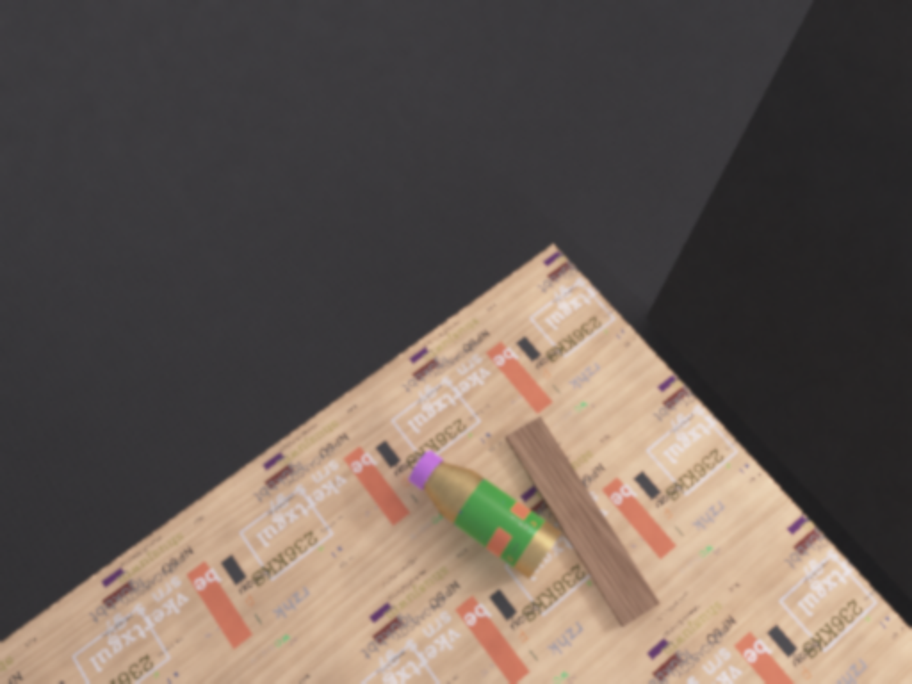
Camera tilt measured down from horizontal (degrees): 69 deg
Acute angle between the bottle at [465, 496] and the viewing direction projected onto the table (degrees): 53 deg
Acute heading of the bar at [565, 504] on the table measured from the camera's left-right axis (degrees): 60 deg
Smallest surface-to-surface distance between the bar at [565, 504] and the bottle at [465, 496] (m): 0.008 metres
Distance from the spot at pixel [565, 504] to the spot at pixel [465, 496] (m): 0.088 metres
